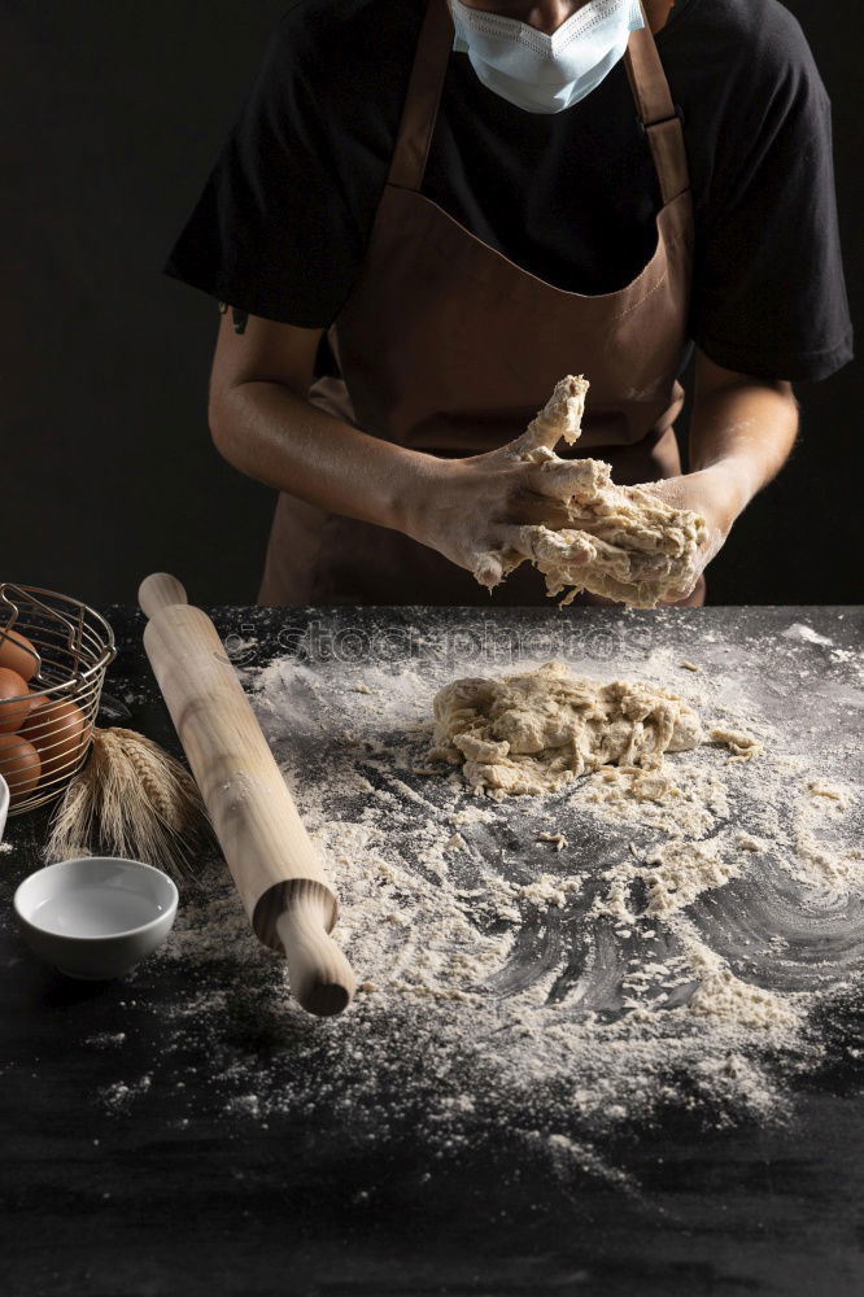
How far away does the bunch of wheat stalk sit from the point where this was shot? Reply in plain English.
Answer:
The bunch of wheat stalk has a depth from the camera of 4.3 feet.
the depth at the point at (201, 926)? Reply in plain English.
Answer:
The image puts the point at (201, 926) at a depth of 4.0 feet.
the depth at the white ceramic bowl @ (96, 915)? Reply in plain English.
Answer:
From the viewpoint of this photo, the white ceramic bowl @ (96, 915) is 3.9 feet away.
